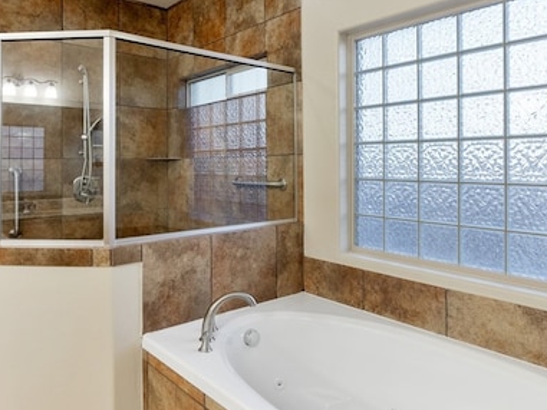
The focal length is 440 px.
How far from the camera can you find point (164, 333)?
196 centimetres

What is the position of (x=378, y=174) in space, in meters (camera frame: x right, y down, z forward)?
(0.54, -0.17, 2.31)

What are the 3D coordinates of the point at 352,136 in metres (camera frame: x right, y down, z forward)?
(0.42, -0.37, 2.38)

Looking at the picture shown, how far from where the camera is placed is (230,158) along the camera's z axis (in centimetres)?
261

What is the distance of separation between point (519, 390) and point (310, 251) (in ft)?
3.91

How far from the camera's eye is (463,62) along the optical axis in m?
1.94

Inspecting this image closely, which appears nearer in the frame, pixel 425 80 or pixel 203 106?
pixel 425 80

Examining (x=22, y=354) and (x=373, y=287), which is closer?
(x=22, y=354)

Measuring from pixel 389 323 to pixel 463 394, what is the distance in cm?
44

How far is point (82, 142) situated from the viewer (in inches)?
83.8

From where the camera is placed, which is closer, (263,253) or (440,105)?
(440,105)

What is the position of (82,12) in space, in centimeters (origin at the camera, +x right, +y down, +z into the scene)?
(-141, -143, 316)

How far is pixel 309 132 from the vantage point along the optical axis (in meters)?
2.49

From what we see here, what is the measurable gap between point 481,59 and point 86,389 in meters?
2.18

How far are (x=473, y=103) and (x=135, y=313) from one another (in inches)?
67.5

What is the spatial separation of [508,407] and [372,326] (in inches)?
23.4

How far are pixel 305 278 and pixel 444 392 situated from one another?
3.18 ft

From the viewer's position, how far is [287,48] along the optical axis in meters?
2.57

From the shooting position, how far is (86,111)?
2.12 m

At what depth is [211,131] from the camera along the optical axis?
2.61 metres

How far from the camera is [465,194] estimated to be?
6.48 feet
